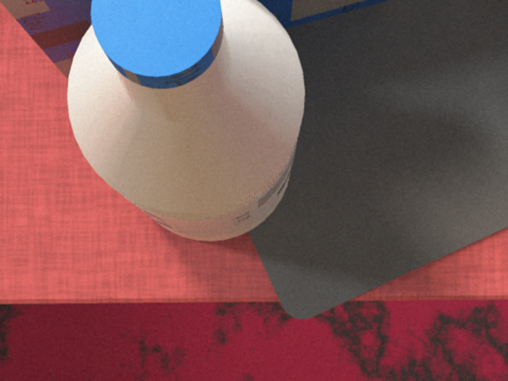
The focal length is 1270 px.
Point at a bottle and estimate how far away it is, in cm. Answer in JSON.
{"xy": [189, 109], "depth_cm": 34.2}
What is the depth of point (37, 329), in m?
1.423
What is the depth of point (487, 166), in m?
0.590
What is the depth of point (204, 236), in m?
0.542
